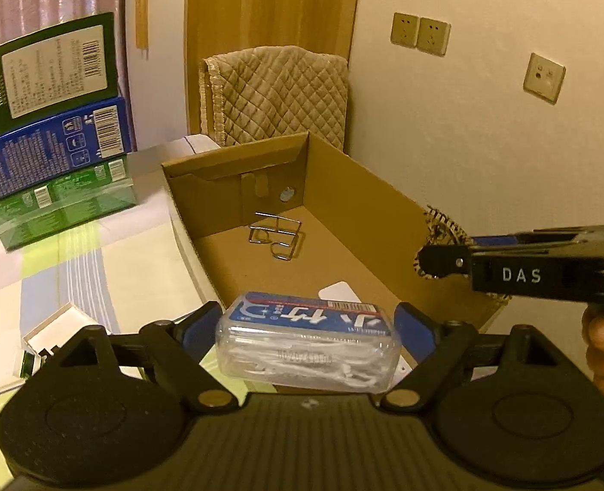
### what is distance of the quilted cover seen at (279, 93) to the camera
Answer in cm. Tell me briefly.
Maybe 70.5 centimeters.

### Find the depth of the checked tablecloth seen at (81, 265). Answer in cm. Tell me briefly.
38.0 centimeters or so.

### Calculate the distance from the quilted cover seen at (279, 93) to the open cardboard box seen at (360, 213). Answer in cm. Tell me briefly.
Close to 46.4 centimeters.

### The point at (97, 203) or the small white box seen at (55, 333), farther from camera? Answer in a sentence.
That's the point at (97, 203).

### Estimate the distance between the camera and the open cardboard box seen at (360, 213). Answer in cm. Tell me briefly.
39.7 centimeters.

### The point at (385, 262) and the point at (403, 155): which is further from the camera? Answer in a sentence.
The farther one is the point at (403, 155).

